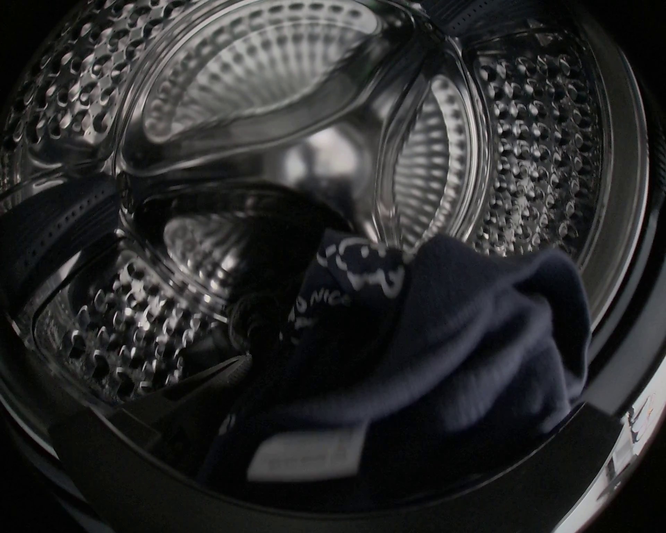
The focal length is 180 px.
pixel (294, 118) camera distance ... 12.5 cm.
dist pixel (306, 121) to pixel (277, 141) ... 2.9 cm.
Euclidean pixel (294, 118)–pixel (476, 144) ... 25.8 cm.
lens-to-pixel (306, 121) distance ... 12.6 cm.
